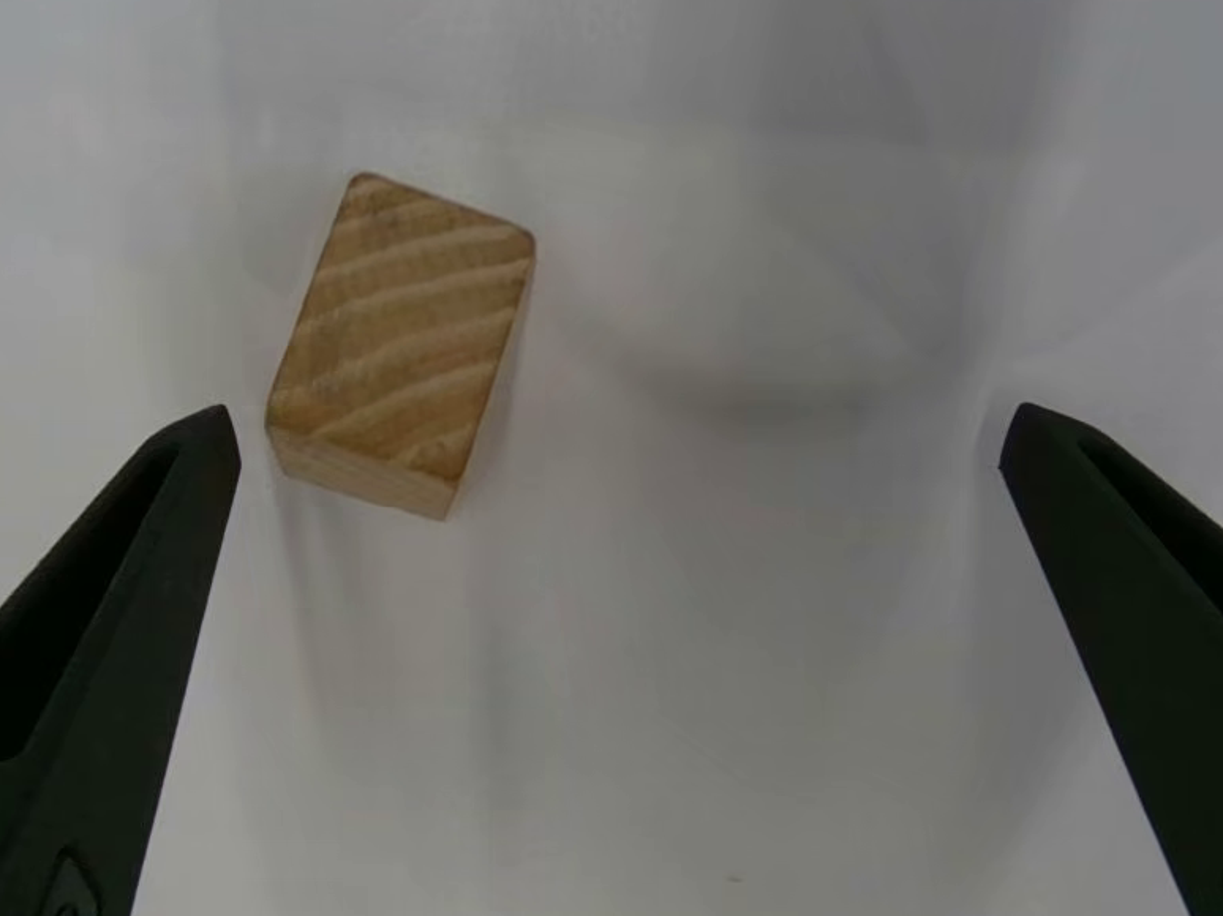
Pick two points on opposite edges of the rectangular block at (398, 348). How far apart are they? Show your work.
Actual size ≈ 2.6 cm
Edges: (299, 312), (495, 384)
Size in pixels = √((495 - 299)² + (384 - 312)²) = 209 px
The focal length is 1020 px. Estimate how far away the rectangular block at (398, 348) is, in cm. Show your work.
Depth = focal length × actual size / size in pixels = 1020 × 2.6 / 209 = 12.7 cm
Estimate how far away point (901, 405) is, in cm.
14.3
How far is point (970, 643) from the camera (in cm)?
16.4
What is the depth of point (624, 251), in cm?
13.5
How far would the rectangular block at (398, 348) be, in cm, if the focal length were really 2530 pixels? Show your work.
Depth = focal length × actual size / size in pixels = 2530 × 2.6 / 209 = 31.5 cm
